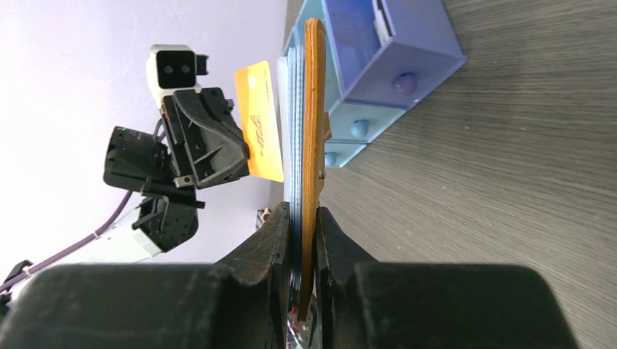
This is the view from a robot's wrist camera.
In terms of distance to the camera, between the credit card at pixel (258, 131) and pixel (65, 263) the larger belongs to pixel (65, 263).
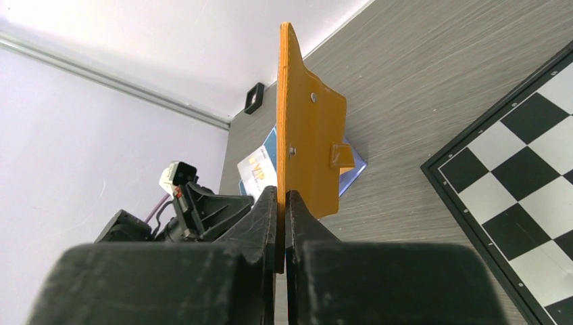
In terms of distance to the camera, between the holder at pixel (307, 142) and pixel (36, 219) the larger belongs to pixel (36, 219).
